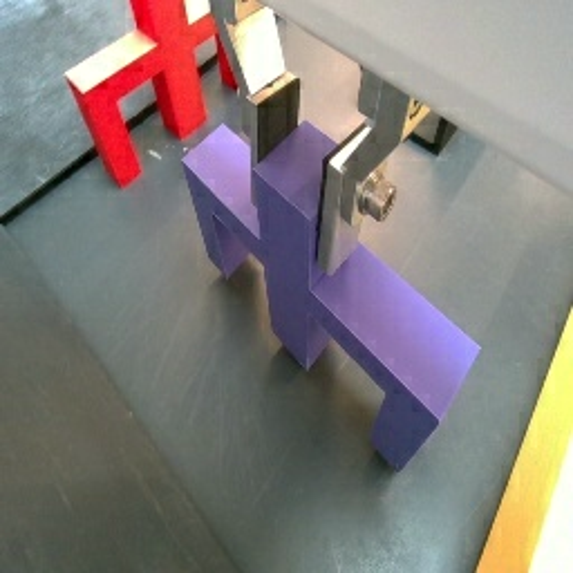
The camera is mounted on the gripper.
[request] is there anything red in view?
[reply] Yes, there's a red block at the upper left.
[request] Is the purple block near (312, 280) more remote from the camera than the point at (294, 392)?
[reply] no
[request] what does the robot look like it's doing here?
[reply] It looks like the gripper is picking up or placing a purple block.
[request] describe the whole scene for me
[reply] A two-jaw metal gripper is closed around the upright middle part of a purple, multi-legged block over a dark grey surface. A red block of similar style stands in the upper left. A yellow-orange edge runs along the lower right, and a plain grey shape covers the top right corner.
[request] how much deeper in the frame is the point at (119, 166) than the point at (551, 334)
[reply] 6.5cm
